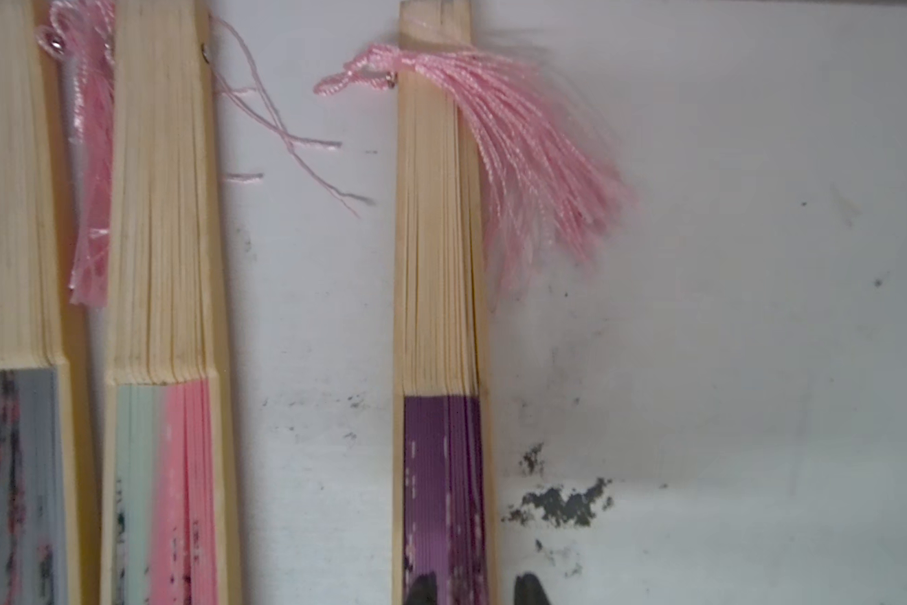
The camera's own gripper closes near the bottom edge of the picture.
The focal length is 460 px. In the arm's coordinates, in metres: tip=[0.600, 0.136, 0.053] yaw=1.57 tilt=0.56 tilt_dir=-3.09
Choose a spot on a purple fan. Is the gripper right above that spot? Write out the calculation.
Purple fan: pixel (444, 355)
Spot straight below the gripper: (480, 559)
Error right in the picture ≈ -0.009 m
Error up in the picture ≈ 0.049 m
Picture right, in the arm's axes = (cos(yaw), sin(yaw)) = (cos(1.57), sin(1.57)) = (0.001, 1.000)
Picture up, in the arm's axes = (-sin(yaw), cos(yaw)) = (-1.000, 0.001)
Move = error right × picture right + error up × picture up = -0.009 × (0.001, 1.000) + 0.049 × (-1.000, 0.001) = (-0.049, -0.009) m
New position = tip + move = (0.600, 0.136) + (-0.049, -0.009) = (0.551, 0.127) m
Distance to move = √((-0.049)² + (-0.009)²) = 0.050 m
Lined up (within 0.02 m)? 0.050 ≥ 0.02, so no
